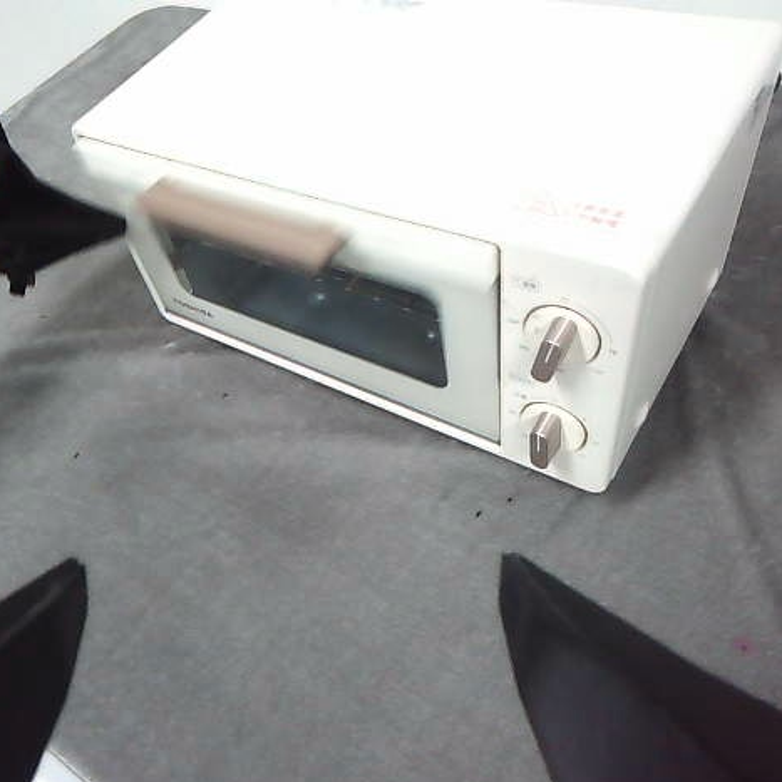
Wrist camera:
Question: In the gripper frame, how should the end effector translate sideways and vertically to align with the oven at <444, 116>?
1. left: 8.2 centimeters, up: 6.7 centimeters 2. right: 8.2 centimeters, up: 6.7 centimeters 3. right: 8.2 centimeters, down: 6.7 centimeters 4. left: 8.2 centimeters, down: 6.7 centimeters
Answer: 2.

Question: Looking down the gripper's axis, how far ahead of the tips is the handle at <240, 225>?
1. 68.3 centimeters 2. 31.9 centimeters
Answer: 2.

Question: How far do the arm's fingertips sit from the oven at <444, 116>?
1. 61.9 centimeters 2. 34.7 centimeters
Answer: 2.

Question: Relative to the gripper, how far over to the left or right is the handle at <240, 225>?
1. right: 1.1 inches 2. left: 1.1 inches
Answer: 2.

